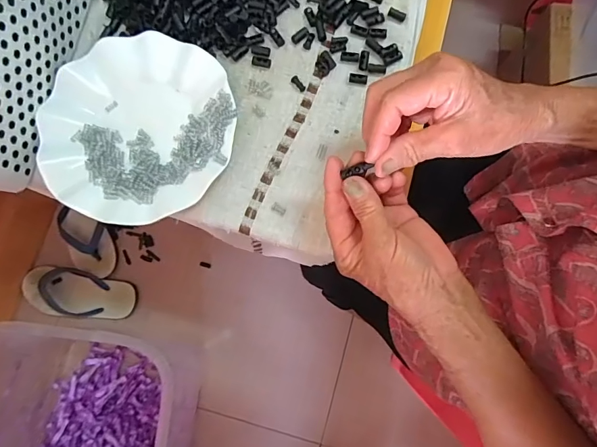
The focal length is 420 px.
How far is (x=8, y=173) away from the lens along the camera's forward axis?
39.1 cm

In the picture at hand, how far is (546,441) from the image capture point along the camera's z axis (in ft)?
0.96

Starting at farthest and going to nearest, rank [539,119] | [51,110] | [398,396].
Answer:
1. [398,396]
2. [51,110]
3. [539,119]

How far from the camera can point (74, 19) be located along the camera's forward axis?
0.42m

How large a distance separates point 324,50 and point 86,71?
234 millimetres

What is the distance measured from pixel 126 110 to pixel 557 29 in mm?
703

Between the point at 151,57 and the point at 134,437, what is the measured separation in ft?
2.30

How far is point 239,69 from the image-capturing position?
42.2 cm

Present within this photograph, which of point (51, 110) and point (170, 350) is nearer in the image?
point (51, 110)

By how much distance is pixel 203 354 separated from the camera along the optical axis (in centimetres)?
87.0

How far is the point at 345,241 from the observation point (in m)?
0.33

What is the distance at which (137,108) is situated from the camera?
0.42m

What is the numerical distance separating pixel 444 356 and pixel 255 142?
255 mm

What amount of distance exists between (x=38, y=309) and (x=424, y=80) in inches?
36.08

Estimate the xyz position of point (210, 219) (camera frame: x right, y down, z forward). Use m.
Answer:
(-0.083, -0.005, 0.402)

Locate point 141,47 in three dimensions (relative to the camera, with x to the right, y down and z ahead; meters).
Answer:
(-0.153, -0.173, 0.412)

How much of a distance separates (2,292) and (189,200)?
72.5cm

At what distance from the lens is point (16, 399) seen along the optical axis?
34.00 inches

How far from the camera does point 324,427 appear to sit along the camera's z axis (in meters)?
0.84

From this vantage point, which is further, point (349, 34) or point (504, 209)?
point (349, 34)

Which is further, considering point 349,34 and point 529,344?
point 349,34

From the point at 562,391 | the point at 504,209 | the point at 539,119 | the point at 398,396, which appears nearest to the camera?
the point at 539,119

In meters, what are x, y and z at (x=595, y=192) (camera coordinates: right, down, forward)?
(0.244, -0.025, 0.327)
